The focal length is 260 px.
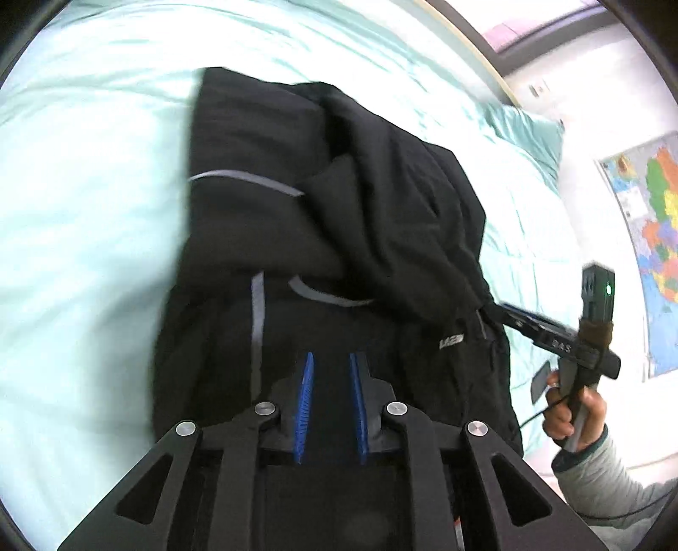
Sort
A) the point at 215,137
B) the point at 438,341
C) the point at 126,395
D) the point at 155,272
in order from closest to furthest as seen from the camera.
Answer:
1. the point at 126,395
2. the point at 155,272
3. the point at 215,137
4. the point at 438,341

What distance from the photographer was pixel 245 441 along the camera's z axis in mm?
61

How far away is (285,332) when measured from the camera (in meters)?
0.21

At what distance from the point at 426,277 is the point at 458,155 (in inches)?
21.60

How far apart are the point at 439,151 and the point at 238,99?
0.27 metres

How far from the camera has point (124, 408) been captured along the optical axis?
0.423 ft

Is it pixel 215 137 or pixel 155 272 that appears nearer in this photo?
pixel 155 272

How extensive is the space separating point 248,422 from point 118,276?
0.557ft

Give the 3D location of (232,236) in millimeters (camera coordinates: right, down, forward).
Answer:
(-78, -39, 186)

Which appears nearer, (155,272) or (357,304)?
(155,272)

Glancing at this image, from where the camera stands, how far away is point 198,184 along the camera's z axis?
0.624 ft

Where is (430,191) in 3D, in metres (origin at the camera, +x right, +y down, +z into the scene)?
(0.105, -0.107, 0.262)

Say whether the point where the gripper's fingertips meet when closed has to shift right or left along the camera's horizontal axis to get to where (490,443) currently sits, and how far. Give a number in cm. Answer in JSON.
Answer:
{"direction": "right", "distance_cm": 4.6}

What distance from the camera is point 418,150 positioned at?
279 mm

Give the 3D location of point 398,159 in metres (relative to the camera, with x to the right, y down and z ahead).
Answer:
(0.069, -0.140, 0.255)

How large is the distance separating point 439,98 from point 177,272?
0.85m

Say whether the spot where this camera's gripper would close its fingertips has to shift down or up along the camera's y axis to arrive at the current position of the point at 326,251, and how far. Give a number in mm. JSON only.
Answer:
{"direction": "up", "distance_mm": 66}

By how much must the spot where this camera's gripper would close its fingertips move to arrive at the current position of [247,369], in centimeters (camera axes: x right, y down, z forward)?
(-6.7, 2.8, 5.7)

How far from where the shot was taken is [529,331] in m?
0.18

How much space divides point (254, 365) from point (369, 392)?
0.13 metres

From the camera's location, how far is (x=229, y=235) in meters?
0.18

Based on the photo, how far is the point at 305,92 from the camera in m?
0.27

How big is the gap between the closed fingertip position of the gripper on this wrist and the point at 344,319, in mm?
125

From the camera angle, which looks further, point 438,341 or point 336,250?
point 438,341

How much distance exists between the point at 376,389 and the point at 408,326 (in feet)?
0.72

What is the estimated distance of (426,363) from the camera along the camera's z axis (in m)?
0.30

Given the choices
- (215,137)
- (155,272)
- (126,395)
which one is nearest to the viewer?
(126,395)
